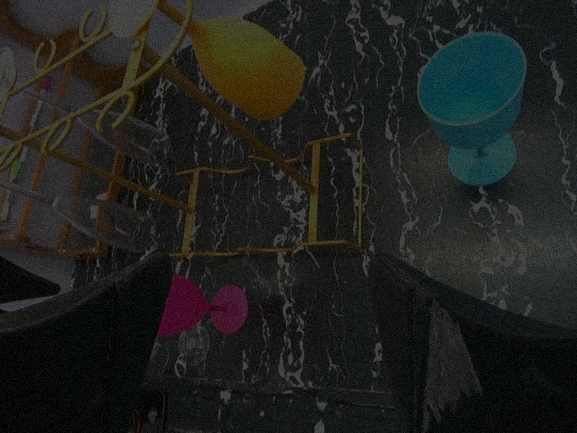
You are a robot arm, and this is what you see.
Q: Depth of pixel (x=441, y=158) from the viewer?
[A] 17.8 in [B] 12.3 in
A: A
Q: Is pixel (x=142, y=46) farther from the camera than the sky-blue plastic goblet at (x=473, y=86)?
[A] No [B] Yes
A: A
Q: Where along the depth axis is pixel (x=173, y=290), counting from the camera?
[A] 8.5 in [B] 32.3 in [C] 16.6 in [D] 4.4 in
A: C
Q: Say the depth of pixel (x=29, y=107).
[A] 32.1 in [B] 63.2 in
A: A
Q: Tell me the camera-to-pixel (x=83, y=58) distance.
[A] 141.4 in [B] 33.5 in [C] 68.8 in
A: B
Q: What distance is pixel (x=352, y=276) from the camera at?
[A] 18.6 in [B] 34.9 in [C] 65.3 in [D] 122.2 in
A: A
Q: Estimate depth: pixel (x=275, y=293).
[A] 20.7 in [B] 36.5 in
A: A
